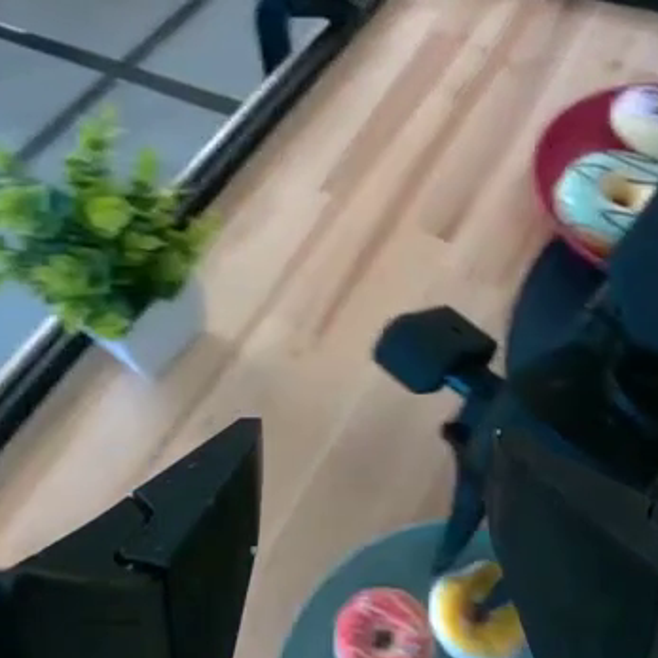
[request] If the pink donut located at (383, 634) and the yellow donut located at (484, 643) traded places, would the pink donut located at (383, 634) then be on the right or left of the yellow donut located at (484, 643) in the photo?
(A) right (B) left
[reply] (A) right
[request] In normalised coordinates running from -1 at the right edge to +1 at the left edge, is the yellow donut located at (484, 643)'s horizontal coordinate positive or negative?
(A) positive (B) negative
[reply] (B) negative
